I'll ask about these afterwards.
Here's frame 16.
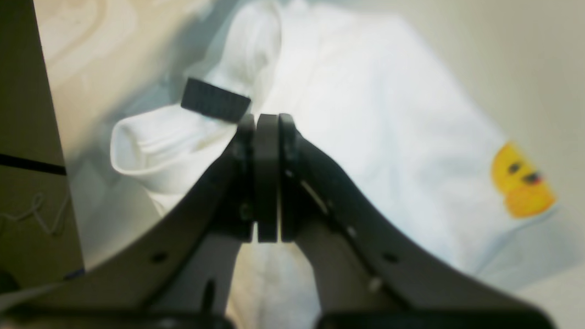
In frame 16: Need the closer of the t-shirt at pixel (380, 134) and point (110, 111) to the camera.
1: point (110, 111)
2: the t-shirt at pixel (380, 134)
2: the t-shirt at pixel (380, 134)
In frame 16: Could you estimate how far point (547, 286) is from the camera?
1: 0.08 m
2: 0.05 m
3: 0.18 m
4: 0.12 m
3: 0.18 m
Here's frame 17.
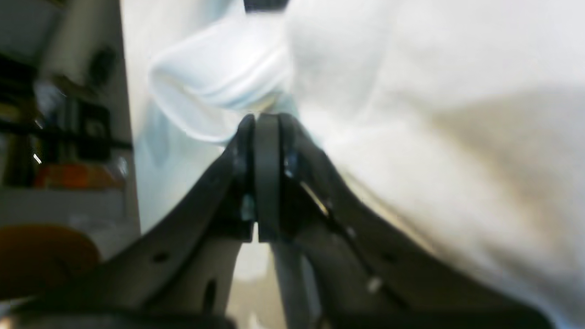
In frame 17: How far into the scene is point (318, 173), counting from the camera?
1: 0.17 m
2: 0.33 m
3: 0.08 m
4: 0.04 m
3: 0.08 m
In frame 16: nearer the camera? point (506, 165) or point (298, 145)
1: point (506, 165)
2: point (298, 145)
2: point (298, 145)
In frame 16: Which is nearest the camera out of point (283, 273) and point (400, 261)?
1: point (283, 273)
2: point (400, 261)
2: point (400, 261)
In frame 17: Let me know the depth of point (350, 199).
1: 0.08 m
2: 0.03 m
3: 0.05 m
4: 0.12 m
1: 0.08 m
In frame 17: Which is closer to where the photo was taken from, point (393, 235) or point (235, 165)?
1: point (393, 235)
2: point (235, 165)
1: point (393, 235)
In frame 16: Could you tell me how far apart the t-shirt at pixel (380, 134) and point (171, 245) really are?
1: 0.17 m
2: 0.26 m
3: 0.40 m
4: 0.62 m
1: 0.17 m
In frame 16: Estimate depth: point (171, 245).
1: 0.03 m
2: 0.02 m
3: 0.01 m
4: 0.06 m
4: 0.06 m
